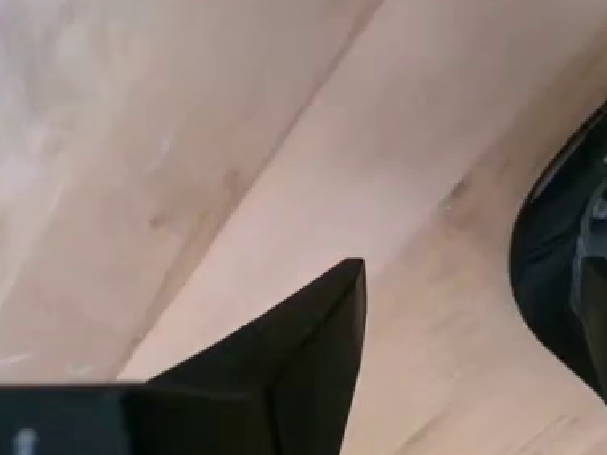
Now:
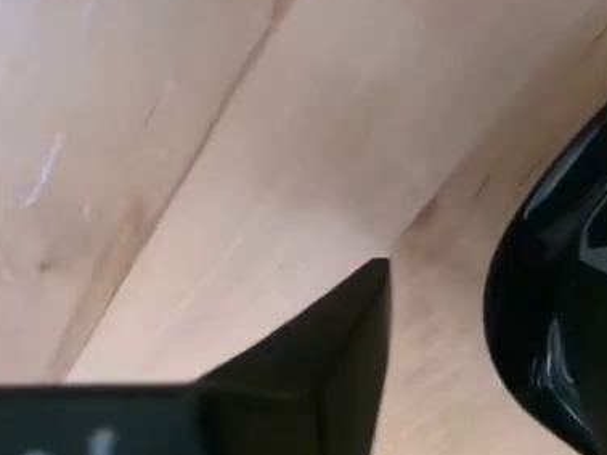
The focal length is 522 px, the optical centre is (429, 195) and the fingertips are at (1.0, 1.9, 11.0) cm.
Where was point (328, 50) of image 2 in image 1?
[393, 58]
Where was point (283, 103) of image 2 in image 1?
[356, 98]
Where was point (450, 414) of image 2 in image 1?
[469, 357]
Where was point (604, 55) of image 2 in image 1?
out of view
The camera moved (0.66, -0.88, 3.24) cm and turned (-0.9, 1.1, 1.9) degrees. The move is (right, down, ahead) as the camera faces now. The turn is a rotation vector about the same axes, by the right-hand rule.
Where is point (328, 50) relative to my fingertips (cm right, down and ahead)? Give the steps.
Match in image 1: (393, 58)
Lens distortion: small
Corrected for the turn = (393, 58) rotated by (0.9, -1.1, -1.9) degrees = (378, 50)
Shift in x = 378 − 328 = 50 px
Pixels from centre = 378 − 429 = -51 px
Depth = (focal length × move right − pixels from centre × move ahead) / shift = (522 × 0.66 − (-51) × 3.24) / 50 = (344.52 − (-165.24)) / 50 = 509.76 / 50 = 10.2 cm
Right of the camera = (x − centre x) × depth / focal length = (328 − 429) × 10.2 / 522 = -2.0 cm
Down from the camera = (y − centre y) × depth / focal length = (50 − 195) × 10.2 / 522 = -2.8 cm
From the fingertips = (right, down, depth) − fingertips = (-2.0, -2.8, 10.2) − (1.0, 1.9, 11.0) = (-3.0, -4.7, -0.8) cm
If I closed now, would that point be between the fingertips? no
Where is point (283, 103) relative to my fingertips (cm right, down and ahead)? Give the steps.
Match in image 1: (356, 98)
Lens distortion: small
Corrected for the turn = (356, 98) rotated by (0.9, -1.1, -1.9) degrees = (342, 92)
Shift in x = 342 − 283 = 59 px
Pixels from centre = 342 − 429 = -87 px
Depth = (focal length × move right − pixels from centre × move ahead) / shift = (522 × 0.66 − (-87) × 3.24) / 59 = (344.52 − (-281.88)) / 59 = 626.4 / 59 = 10.6 cm
Right of the camera = (x − centre x) × depth / focal length = (283 − 429) × 10.6 / 522 = -3.0 cm
Down from the camera = (y − centre y) × depth / focal length = (103 − 195) × 10.6 / 522 = -1.9 cm
From the fingertips = (right, down, depth) − fingertips = (-3.0, -1.9, 10.6) − (1.0, 1.9, 11.0) = (-4.0, -3.8, -0.4) cm
If I closed now, would that point be between the fingertips? no
